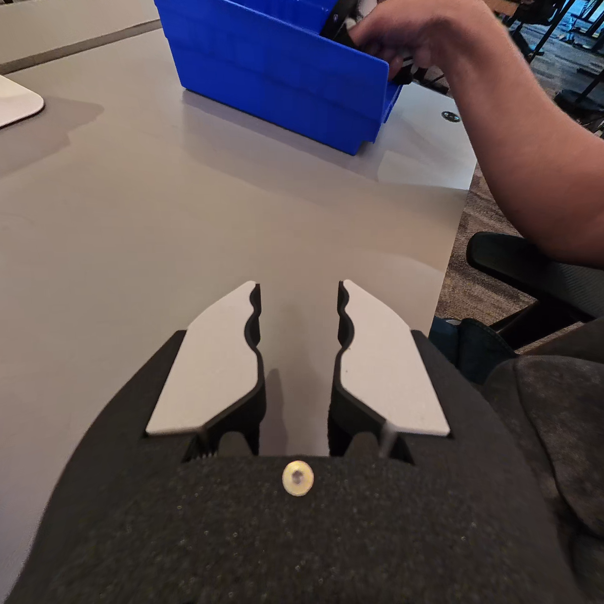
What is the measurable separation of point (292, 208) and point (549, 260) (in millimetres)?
367

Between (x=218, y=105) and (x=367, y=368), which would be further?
(x=218, y=105)

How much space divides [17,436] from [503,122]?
0.50 meters

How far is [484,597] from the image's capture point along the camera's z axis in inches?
1.44

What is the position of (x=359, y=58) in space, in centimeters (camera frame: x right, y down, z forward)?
(5.7, -24.1, 25.1)

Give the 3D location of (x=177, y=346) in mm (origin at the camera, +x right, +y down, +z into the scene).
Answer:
(-42, 15, 85)

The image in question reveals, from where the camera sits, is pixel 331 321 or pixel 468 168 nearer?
pixel 331 321

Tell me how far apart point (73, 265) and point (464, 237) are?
1631 mm

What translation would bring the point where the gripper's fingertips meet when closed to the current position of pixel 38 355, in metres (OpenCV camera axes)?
(-0.180, 0.046, 0.030)

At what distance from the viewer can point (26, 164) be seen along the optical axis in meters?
0.25

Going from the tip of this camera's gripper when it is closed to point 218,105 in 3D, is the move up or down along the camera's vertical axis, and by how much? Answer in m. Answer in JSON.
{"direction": "up", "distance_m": 0.263}

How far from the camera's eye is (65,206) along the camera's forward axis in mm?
235

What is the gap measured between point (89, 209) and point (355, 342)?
28.3 cm

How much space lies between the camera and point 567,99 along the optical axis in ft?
8.03

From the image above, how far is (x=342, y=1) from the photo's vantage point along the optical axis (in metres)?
0.29

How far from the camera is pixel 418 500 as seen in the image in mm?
46

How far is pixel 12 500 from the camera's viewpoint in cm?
13.8

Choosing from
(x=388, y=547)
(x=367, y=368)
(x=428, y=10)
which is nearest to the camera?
(x=388, y=547)

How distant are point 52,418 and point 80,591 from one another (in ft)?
0.58

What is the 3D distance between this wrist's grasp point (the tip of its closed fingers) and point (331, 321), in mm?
86

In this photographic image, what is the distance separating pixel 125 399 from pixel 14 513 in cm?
15.3

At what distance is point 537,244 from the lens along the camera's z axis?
1.101ft

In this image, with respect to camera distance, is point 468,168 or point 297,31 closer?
point 297,31

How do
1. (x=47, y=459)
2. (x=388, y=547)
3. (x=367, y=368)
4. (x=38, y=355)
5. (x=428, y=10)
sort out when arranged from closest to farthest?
1. (x=388, y=547)
2. (x=367, y=368)
3. (x=47, y=459)
4. (x=38, y=355)
5. (x=428, y=10)

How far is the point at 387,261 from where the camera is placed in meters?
0.26

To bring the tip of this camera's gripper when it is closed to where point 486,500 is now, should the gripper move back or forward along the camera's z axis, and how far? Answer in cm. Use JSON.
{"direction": "back", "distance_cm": 9.4}

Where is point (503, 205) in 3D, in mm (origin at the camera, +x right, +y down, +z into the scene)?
(259, -124, 325)
